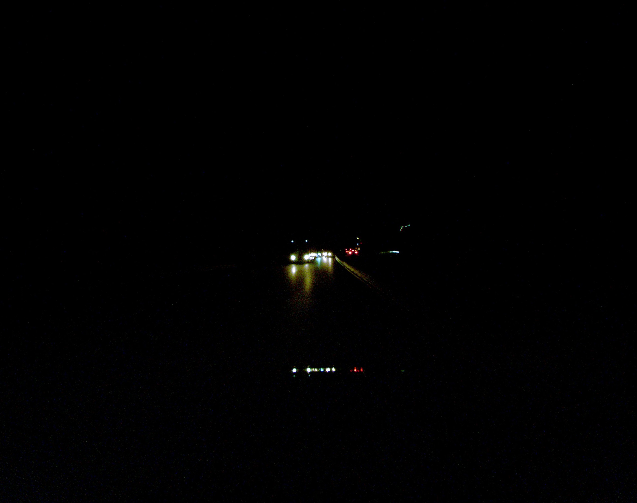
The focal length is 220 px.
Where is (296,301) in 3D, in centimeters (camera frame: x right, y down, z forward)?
(-77, 160, 752)

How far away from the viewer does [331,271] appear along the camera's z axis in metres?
18.7

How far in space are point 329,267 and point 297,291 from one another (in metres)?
13.4

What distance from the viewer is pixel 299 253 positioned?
1219 inches

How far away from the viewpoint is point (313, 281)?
1238 centimetres

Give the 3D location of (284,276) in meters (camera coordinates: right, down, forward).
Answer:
(-2.41, 1.55, 15.48)

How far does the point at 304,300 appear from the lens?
756 cm

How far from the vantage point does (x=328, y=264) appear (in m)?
28.1

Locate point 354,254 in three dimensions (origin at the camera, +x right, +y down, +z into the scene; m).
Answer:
(8.03, 0.07, 51.79)

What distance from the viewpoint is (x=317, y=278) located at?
13329 mm

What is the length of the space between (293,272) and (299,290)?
28.0ft

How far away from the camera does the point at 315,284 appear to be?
11280 mm

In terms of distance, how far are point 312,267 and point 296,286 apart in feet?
38.2

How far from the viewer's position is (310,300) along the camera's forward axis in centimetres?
756

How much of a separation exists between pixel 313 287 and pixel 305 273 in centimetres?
679

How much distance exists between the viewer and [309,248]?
31336 mm
